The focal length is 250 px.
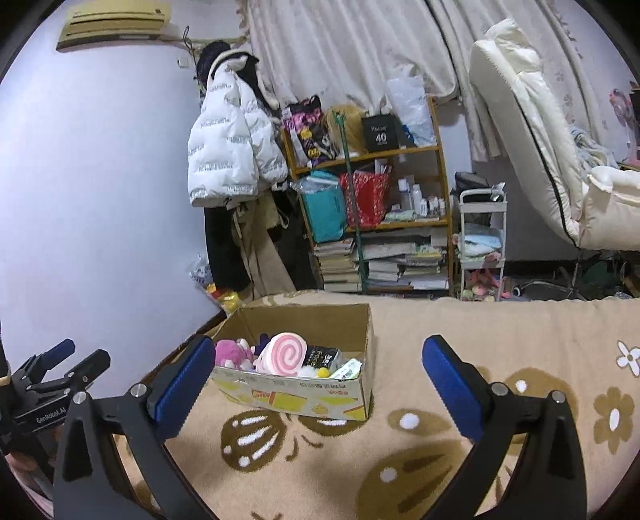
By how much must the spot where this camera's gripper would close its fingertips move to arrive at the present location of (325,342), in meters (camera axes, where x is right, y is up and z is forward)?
(0.010, -0.101, 0.298)

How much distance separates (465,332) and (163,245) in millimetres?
1321

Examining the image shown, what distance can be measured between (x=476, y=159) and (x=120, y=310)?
186.3 cm

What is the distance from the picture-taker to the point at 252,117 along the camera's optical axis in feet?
3.047

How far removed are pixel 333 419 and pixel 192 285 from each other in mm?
1201

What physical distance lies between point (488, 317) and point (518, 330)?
0.076 meters

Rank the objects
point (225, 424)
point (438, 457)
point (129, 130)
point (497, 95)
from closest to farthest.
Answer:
point (438, 457)
point (225, 424)
point (497, 95)
point (129, 130)

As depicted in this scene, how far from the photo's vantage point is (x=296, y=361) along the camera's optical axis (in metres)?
0.317

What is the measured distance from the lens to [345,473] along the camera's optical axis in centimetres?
22.9

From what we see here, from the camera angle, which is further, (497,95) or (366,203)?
(366,203)

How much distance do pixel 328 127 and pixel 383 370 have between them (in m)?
1.064

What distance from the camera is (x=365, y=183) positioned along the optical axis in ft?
3.361

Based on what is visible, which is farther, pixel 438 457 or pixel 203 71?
pixel 203 71

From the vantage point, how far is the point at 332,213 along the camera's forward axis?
1.103m

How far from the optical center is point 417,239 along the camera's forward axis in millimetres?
1129

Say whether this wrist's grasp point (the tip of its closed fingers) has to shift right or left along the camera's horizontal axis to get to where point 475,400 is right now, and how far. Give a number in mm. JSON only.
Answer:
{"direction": "right", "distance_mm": 49}

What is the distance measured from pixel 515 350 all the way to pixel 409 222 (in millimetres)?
814

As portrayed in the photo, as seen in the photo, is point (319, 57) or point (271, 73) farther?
point (271, 73)

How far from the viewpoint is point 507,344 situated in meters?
0.329

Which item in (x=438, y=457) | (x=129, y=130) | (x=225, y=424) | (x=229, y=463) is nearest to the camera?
(x=438, y=457)

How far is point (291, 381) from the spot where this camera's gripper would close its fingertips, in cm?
18.6

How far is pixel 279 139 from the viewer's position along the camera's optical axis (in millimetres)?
1046

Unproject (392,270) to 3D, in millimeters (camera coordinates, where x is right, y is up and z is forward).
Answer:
(357, -22, 1176)

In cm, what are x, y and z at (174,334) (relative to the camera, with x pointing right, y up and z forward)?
(-80.0, -37.7, 115.6)

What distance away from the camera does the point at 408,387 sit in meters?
0.333

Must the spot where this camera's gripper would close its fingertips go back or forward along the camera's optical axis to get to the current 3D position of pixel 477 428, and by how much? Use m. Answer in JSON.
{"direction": "back", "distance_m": 0.076}

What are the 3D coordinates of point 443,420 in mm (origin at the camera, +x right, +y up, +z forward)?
(170, -212, 259)
